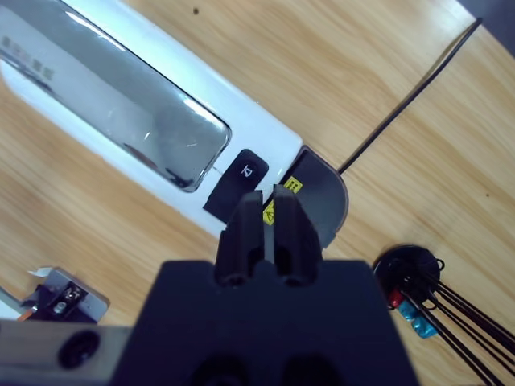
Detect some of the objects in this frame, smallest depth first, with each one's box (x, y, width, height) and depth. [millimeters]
1. white vacuum sealer machine: [0, 0, 348, 246]; 141 mm
2. blue plastic wrapper: [398, 301, 39, 38]; 308 mm

